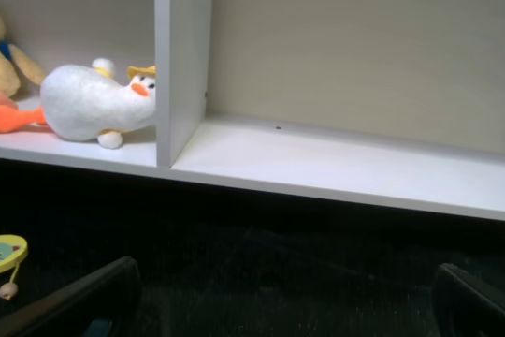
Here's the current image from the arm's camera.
> Give the along-axis distance from the fingertip plane to the small yellow rattle drum. Answer in cm. Number only.
13.1
> From the wrist camera view, is the small yellow rattle drum on the gripper's left side?
Yes
